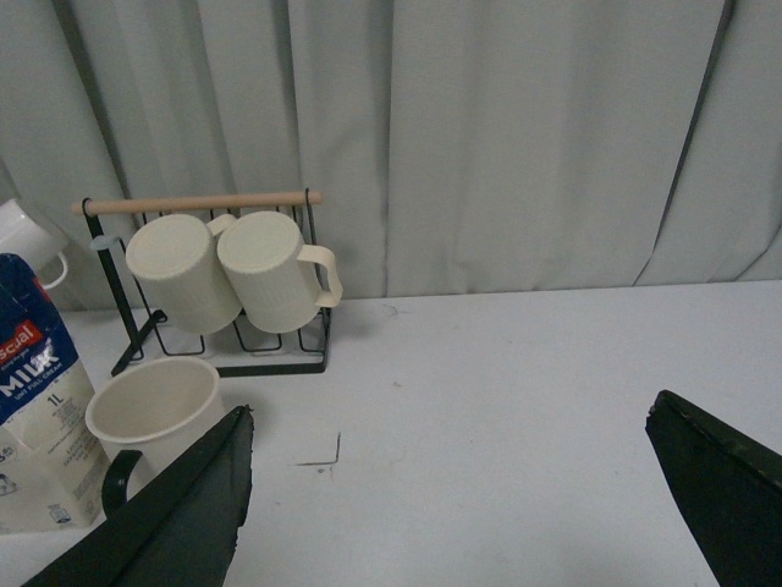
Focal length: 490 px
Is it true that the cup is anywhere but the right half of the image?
yes

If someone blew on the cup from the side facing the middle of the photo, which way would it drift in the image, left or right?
left

